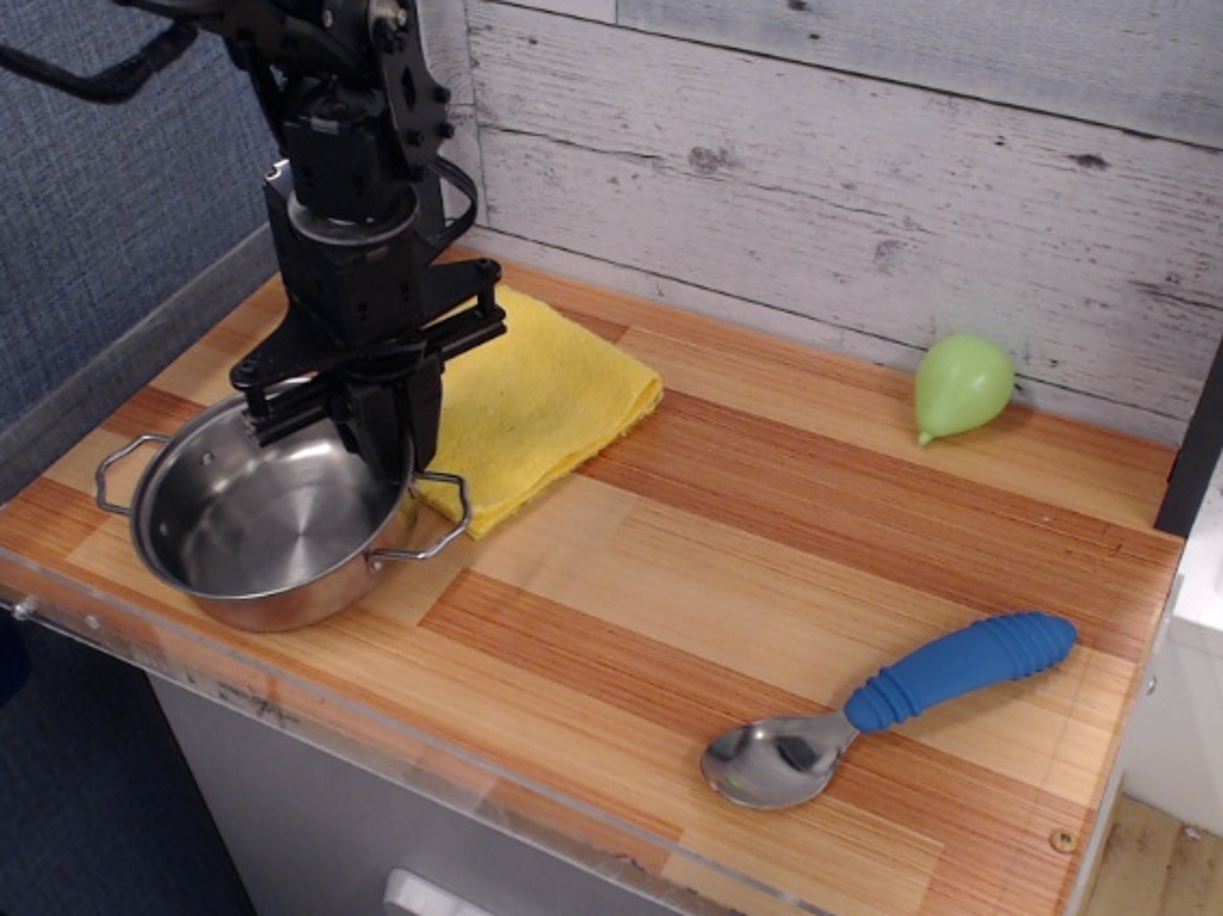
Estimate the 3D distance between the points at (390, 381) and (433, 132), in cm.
9.2
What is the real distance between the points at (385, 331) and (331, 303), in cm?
2.1
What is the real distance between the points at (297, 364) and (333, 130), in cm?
8.0
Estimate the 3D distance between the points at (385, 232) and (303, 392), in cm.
7.2
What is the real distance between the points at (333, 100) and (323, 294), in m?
0.07
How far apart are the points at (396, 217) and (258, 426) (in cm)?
8.4
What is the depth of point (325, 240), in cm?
39.7
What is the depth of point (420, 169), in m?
0.40
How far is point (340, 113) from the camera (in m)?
0.38
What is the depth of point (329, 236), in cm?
39.7
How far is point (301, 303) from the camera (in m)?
0.45
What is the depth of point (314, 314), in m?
0.44
